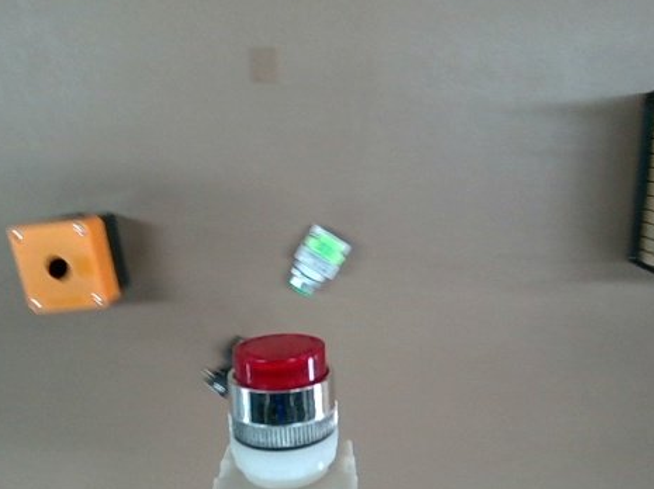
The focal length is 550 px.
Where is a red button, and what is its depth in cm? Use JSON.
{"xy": [274, 363], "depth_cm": 12.6}
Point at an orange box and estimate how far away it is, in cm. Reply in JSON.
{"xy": [69, 259], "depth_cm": 47.9}
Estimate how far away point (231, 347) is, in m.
0.57
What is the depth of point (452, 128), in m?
0.50
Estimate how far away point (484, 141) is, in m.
0.50
